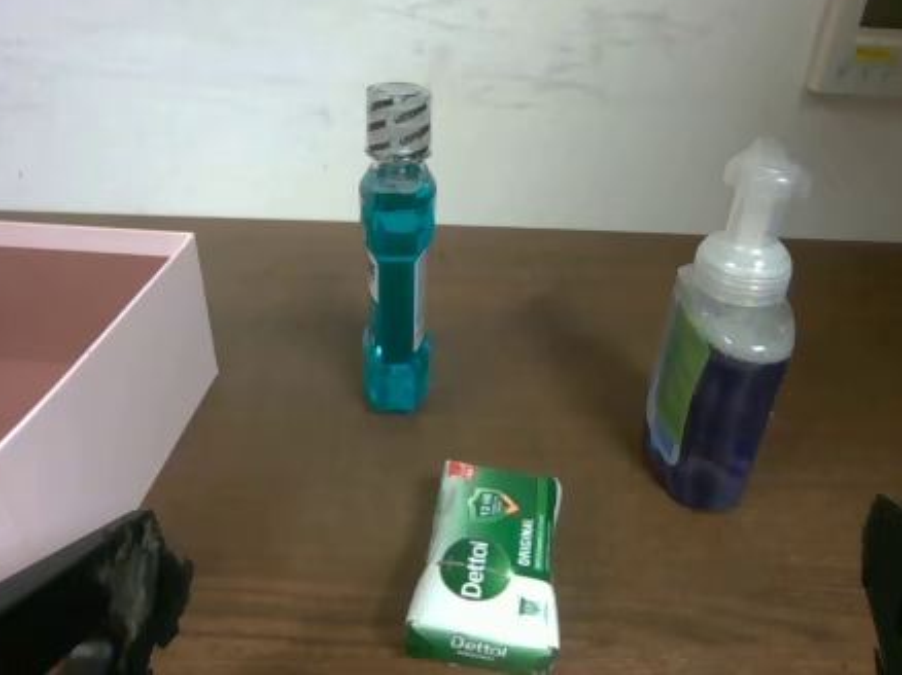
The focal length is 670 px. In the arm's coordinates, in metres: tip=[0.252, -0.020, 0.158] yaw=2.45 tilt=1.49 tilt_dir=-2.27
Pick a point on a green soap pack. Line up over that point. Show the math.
Green soap pack: at (482, 614)
Where the gripper would land: below the image
Offset right in the image ~ 0.006 m
Offset up in the image ~ 0.091 m
Image right, in the arm's axes = (cos(yaw), sin(yaw)) = (cos(2.45), sin(2.45)) = (-0.770, 0.638)
Image up, in the arm's axes = (-sin(yaw), cos(yaw)) = (-0.638, -0.770)
Move = offset right * image right + offset up * image up = 0.006 * (-0.770, 0.638) + 0.091 * (-0.638, -0.770) = (-0.063, -0.066) m
Goal = tip + move = (0.252, -0.020) + (-0.063, -0.066) = (0.189, -0.086) m
Distance to move = sqrt((-0.063)**2 + (-0.066)**2) = 0.091 m
Lined up already (within 0.02 m)? 0.091 >= 0.02, so no
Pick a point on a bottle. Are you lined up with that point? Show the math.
Bottle: at (721, 369)
Where the gripper would land: below the image
Offset right in the image ~ 0.109 m
Offset up in the image ~ 0.181 m
Image right, in the arm's axes = (cos(yaw), sin(yaw)) = (cos(2.45), sin(2.45)) = (-0.770, 0.638)
Image up, in the arm's axes = (-sin(yaw), cos(yaw)) = (-0.638, -0.770)
Move = offset right * image right + offset up * image up = 0.109 * (-0.770, 0.638) + 0.181 * (-0.638, -0.770) = (-0.199, -0.070) m
Goal = tip + move = (0.252, -0.020) + (-0.199, -0.070) = (0.053, -0.090) m
Distance to move = sqrt((-0.199)**2 + (-0.070)**2) = 0.211 m
Lined up (within 0.02 m)? 0.211 >= 0.02, so no
